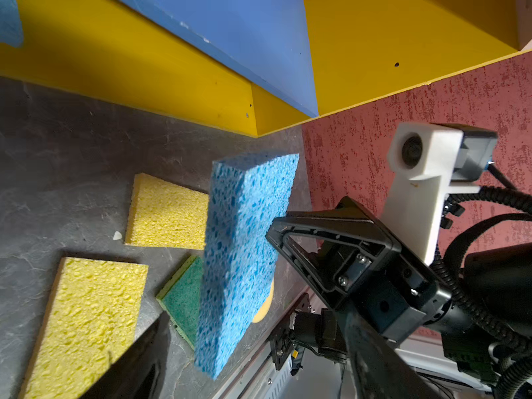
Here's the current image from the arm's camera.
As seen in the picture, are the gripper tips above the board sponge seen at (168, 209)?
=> no
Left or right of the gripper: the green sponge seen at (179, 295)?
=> left
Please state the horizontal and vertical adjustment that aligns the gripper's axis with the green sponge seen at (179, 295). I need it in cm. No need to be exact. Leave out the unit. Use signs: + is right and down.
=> [-9, 13]
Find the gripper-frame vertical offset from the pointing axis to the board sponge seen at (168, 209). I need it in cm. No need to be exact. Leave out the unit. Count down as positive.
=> 5
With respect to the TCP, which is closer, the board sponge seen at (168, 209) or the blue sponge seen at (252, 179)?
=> blue sponge
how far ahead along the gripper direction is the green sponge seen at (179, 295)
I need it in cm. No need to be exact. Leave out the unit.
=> 13
